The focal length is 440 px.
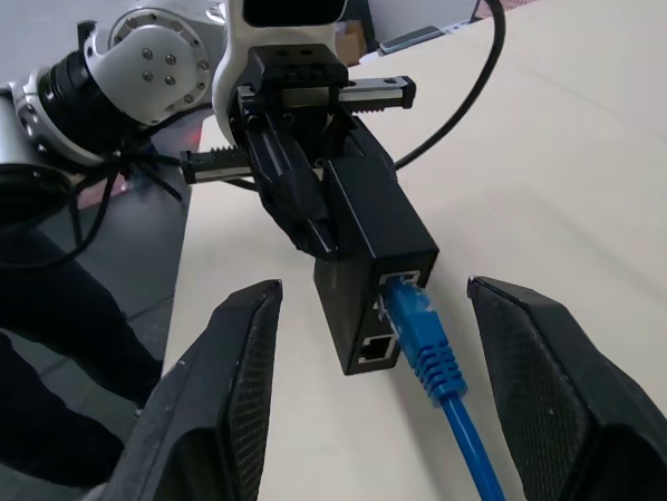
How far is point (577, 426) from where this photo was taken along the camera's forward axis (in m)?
0.060

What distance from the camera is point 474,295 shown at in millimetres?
104

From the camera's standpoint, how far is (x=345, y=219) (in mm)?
122

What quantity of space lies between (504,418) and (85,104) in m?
0.247

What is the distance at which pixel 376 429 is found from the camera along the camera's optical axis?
207 mm

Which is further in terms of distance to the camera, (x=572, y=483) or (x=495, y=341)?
(x=495, y=341)

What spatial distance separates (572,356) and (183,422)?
5.7 cm

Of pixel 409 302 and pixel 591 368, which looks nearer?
pixel 591 368

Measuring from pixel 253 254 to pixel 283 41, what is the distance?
187mm

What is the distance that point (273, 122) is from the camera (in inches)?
5.84

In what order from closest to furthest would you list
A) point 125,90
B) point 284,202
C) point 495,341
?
point 495,341, point 284,202, point 125,90

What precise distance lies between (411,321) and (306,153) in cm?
9.1

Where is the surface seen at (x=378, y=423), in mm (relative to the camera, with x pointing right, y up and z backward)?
(21, -82, -208)

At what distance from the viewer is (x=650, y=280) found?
22.8cm

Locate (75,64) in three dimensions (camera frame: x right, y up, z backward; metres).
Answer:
(-0.136, 0.098, -0.230)

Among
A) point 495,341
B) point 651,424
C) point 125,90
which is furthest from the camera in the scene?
point 125,90

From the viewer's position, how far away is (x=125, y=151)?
26.5 centimetres

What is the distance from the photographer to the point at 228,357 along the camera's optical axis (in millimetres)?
68

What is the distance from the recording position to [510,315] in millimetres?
82

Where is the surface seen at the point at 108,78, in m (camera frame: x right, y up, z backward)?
(-0.113, 0.087, -0.221)

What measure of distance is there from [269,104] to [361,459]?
0.511 ft

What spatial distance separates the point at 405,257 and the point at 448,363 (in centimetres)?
2.7

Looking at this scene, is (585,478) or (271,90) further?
(271,90)
